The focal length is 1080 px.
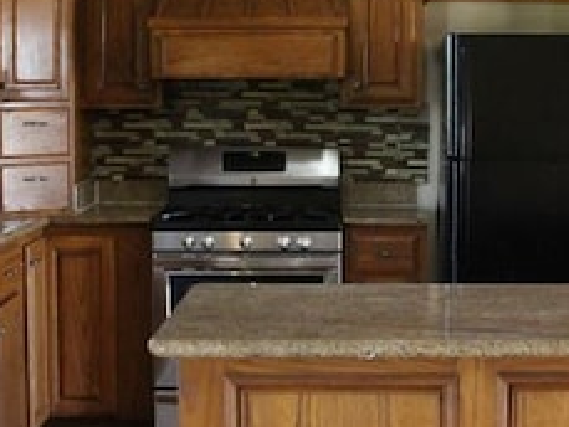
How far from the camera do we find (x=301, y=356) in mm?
2126

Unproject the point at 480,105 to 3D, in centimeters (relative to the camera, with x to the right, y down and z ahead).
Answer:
(77, -42, 415)

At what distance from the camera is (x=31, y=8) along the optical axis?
168 inches

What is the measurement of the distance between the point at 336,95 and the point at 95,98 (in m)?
1.02

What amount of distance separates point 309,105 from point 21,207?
1.28 meters

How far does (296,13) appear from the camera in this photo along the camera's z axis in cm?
430

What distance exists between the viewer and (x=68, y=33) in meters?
4.36

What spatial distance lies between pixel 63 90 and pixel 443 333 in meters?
2.64

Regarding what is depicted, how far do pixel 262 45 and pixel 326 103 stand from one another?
1.72 ft

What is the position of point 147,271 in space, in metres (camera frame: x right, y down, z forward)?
(-0.53, 0.23, 4.27)

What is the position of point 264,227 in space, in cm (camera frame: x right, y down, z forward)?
(-7, 5, 416)

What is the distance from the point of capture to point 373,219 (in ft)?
14.2

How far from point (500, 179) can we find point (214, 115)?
1.32 m

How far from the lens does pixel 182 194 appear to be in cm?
468

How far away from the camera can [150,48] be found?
14.5 feet

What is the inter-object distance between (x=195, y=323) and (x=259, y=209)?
2.20 meters

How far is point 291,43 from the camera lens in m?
4.29

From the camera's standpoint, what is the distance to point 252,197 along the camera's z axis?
4659 millimetres
